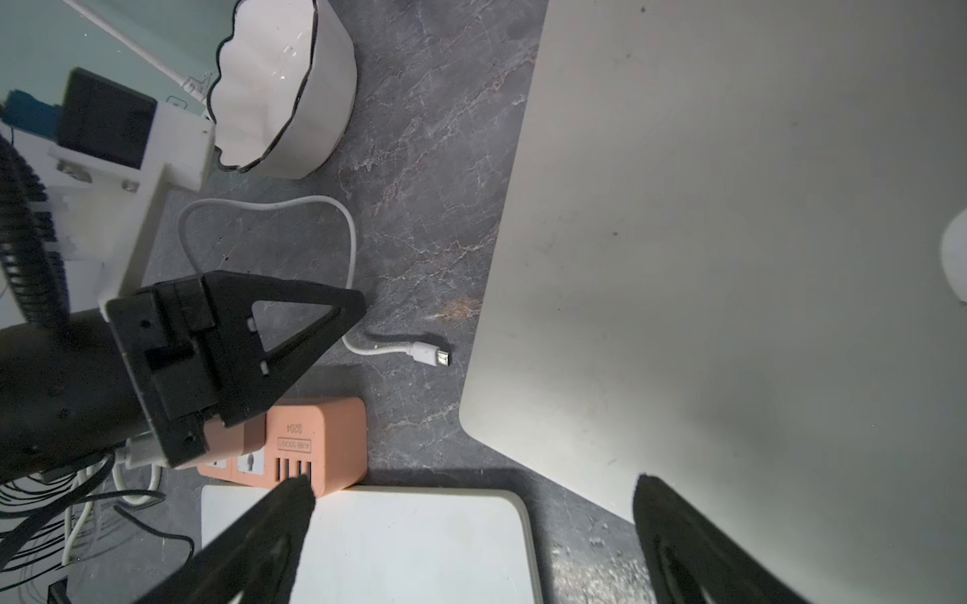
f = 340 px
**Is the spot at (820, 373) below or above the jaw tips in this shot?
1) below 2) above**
2

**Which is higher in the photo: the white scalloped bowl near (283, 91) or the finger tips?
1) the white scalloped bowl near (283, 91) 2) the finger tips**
1

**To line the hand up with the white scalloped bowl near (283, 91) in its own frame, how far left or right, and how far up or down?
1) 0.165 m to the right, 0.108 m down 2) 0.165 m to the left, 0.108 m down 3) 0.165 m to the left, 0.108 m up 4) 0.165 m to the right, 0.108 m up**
3

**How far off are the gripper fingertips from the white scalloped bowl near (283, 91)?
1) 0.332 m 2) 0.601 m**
1

